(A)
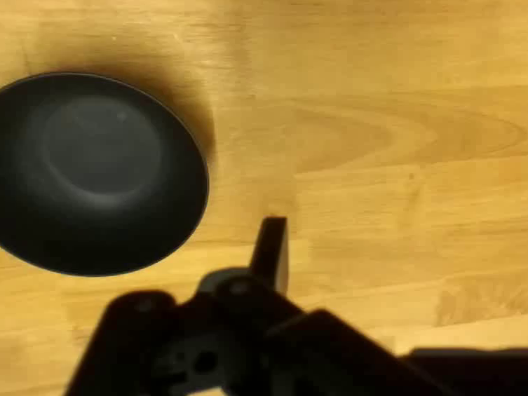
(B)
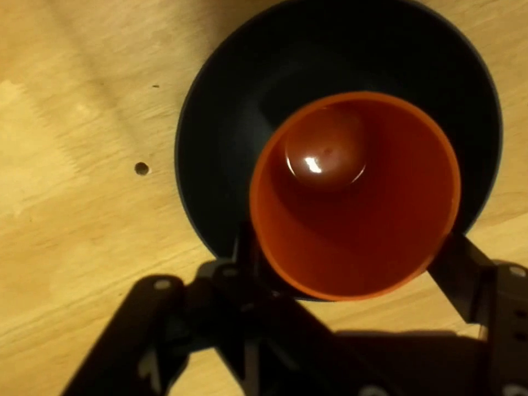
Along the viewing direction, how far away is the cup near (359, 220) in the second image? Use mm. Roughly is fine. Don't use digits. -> Two hundred millimetres
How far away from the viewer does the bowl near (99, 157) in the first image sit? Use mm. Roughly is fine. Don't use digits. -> Four hundred forty-eight millimetres
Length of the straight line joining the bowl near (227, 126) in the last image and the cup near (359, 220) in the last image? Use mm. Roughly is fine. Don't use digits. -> Ninety-eight millimetres
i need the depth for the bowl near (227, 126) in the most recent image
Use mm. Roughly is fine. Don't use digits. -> Two hundred forty-three millimetres
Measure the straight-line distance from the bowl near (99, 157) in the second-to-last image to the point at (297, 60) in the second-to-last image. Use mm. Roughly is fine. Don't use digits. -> One hundred eighty-three millimetres
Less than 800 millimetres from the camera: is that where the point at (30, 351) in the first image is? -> Yes
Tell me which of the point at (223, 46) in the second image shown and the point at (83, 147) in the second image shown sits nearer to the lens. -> The point at (223, 46) in the second image shown
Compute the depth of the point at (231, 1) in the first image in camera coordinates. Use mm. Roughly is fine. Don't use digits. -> Three hundred ninety-eight millimetres
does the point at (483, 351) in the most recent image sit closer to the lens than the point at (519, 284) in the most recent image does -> Yes
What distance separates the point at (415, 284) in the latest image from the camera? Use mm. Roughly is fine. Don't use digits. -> Three hundred twenty millimetres
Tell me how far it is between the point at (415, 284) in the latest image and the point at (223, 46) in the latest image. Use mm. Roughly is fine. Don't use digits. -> Two hundred thirty-nine millimetres
